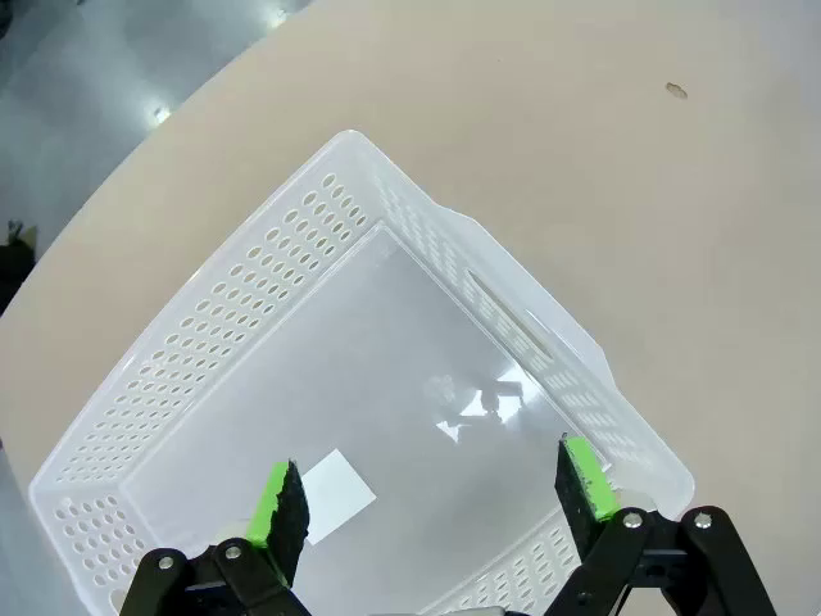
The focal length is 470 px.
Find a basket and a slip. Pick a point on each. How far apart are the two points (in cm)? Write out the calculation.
Basket: pixel (258, 282), depth ≈ 22.2 cm
Slip: pixel (336, 496), depth ≈ 23.4 cm
Difference across the image ≈ 11.8 cm
Depth difference = 23.4 - 22.2 = 1.2 cm
Distance = sqrt(difference across the image^2 + depth difference^2) = sqrt(11.8^2 + 1.2^2) = 11.9 cm
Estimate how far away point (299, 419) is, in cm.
24.3
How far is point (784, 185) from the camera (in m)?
0.26
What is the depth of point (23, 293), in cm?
27.7
